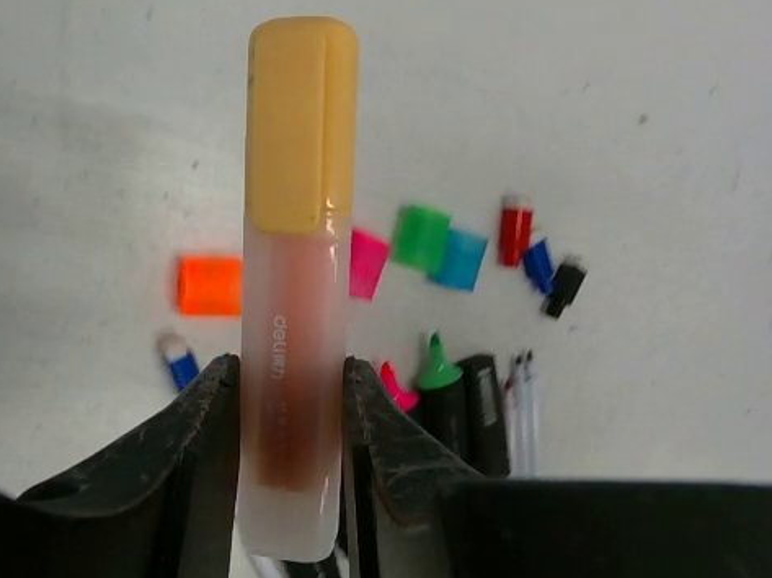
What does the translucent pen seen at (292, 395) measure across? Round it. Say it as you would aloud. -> one inch
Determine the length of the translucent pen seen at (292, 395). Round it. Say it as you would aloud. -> five inches
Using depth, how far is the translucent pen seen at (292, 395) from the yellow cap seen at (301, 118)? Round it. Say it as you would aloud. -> two inches
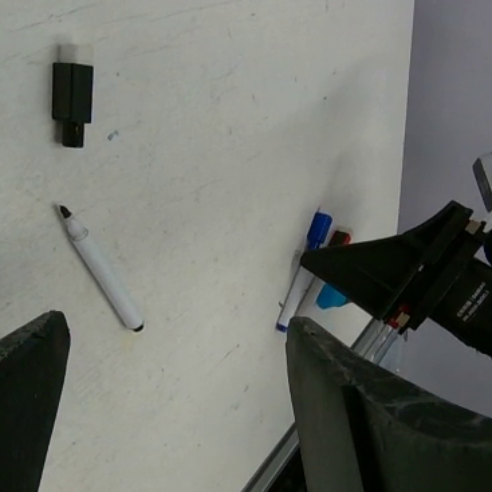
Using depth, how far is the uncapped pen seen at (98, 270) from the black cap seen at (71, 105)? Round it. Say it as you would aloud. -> three inches
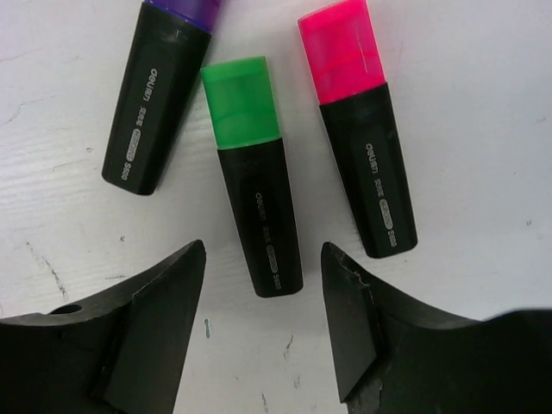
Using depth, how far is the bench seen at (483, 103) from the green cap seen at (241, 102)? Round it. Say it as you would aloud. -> four inches
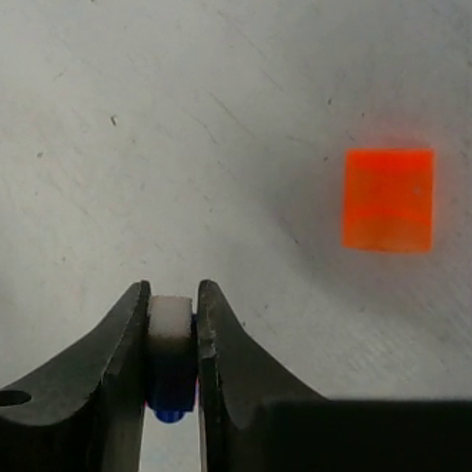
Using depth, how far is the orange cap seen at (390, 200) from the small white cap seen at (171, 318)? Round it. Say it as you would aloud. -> three inches
